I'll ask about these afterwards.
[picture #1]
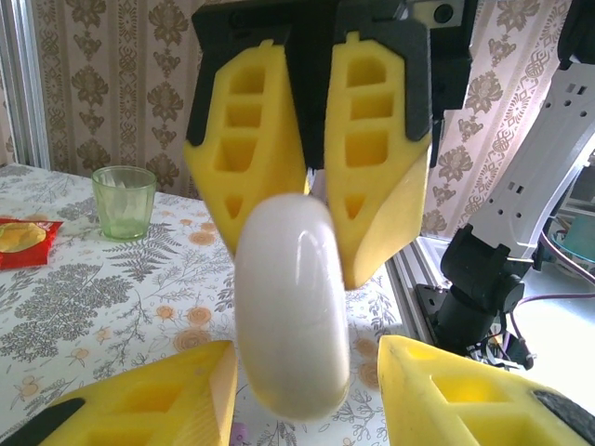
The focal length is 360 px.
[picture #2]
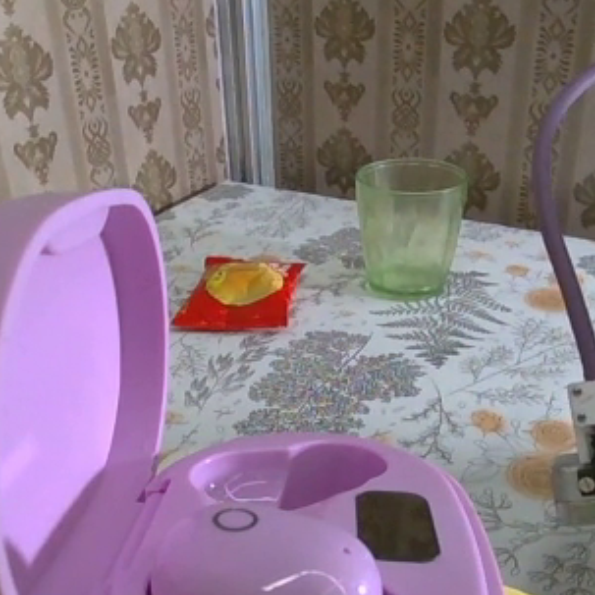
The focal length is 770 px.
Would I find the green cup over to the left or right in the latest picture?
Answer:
right
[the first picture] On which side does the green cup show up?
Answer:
left
